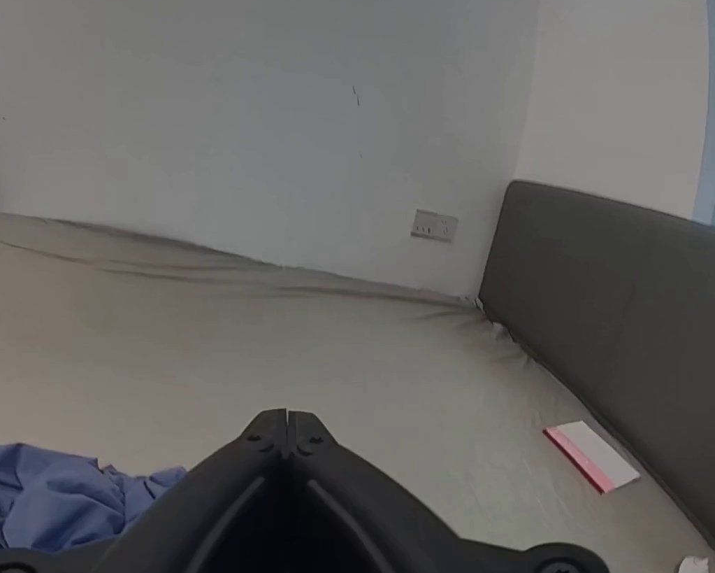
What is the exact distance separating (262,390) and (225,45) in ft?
3.720

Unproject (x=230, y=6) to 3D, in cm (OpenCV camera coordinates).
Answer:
(-40.1, -96.3, 109.1)

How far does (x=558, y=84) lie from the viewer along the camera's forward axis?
4.013ft

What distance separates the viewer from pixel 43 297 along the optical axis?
72.5cm

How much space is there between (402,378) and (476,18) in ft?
4.331

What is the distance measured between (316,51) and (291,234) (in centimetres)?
66.1

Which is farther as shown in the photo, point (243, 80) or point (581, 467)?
point (243, 80)

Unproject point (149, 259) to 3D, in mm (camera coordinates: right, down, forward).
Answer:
(-646, -78, 1125)

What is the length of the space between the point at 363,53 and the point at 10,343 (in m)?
1.350

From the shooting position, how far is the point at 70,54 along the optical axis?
1010 mm

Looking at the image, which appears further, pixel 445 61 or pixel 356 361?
pixel 445 61

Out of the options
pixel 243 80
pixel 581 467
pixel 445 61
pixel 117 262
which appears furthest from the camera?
pixel 445 61

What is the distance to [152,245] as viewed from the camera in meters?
1.238

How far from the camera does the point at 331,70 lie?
124.2 cm

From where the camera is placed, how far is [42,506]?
25.7 cm

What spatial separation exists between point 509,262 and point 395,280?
0.439 meters

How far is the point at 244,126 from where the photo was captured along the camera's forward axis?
1250 millimetres

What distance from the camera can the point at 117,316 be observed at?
772 mm

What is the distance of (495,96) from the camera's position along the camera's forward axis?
1381 mm

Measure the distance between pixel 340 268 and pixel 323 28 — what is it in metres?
0.877

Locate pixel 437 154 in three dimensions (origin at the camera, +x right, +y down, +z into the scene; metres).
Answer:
(0.307, -0.481, 1.415)

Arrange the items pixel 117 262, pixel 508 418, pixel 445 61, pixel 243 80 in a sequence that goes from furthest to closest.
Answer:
1. pixel 445 61
2. pixel 243 80
3. pixel 117 262
4. pixel 508 418

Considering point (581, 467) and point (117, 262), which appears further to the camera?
point (117, 262)
